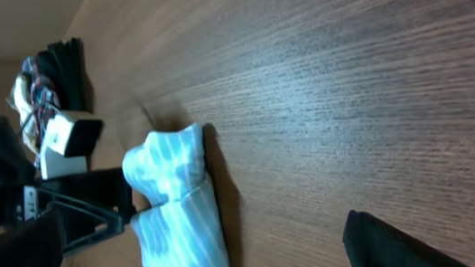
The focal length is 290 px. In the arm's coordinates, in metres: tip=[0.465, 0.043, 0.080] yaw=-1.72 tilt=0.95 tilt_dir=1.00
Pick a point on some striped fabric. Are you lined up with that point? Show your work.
Striped fabric: pixel (176, 227)
Spot straight below the gripper: (352, 175)
Offset right in the image ≈ -0.120 m
Offset up in the image ≈ -0.064 m
Image right, in the arm's axes = (cos(yaw), sin(yaw)) = (cos(-1.72), sin(-1.72)) = (-0.149, -0.989)
Image up, in the arm's axes = (-sin(yaw), cos(yaw)) = (0.989, -0.149)
Move = offset right × image right + offset up × image up = -0.120 × (-0.149, -0.989) + (-0.064) × (0.989, -0.149) = (-0.045, 0.128) m
Target = tip + move = (0.465, 0.043) + (-0.045, 0.128) = (0.420, 0.171) m
Distance to move = √((-0.045)² + 0.128²) = 0.136 m
Lined up (within 0.02 m)? 0.136 ≥ 0.02, so no
